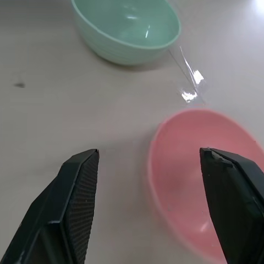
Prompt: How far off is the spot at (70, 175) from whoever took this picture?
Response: Maybe 0.072 m.

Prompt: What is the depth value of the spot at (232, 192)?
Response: Roughly 0.069 m.

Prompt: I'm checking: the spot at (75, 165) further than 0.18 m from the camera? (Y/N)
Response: N

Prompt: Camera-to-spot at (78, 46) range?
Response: I'd say 0.264 m.

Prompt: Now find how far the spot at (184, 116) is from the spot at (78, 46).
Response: 0.155 m

